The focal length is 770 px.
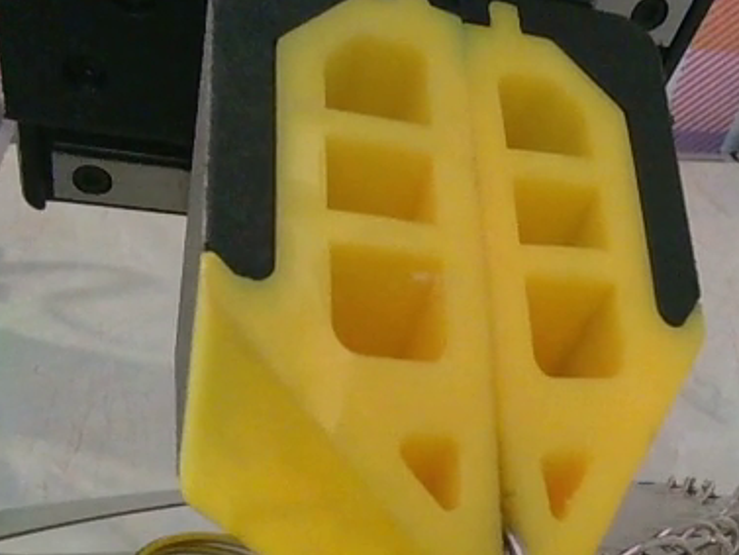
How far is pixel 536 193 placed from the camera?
7.7 cm

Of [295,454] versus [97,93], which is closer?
[295,454]

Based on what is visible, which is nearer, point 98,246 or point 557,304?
point 557,304

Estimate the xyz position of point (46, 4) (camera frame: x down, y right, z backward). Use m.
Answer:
(-0.033, -0.039, -0.100)

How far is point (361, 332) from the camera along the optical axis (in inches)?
2.86

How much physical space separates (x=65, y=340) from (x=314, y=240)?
443mm

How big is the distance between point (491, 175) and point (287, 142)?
0.065 feet

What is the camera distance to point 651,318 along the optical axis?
0.074m

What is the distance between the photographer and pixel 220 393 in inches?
2.57

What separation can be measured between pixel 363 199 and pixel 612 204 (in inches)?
1.00

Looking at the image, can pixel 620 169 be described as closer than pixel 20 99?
Yes

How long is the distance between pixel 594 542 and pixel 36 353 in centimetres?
45.0

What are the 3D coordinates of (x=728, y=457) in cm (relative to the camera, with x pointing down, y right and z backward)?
(10.9, 21.7, -44.2)

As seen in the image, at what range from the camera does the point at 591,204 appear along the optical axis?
0.079m

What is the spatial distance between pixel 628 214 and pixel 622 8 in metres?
0.055

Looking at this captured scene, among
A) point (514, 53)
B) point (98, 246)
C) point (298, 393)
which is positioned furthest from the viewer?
point (98, 246)

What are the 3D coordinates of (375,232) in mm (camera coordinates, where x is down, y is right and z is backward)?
(-4, 1, -68)

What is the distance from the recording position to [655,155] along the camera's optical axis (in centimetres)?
8.3

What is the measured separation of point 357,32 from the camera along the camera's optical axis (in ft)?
0.257

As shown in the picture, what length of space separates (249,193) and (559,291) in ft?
0.099

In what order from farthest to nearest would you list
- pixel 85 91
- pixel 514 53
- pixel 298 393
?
pixel 85 91, pixel 514 53, pixel 298 393

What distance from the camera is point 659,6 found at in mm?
121

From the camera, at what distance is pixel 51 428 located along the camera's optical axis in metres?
0.418
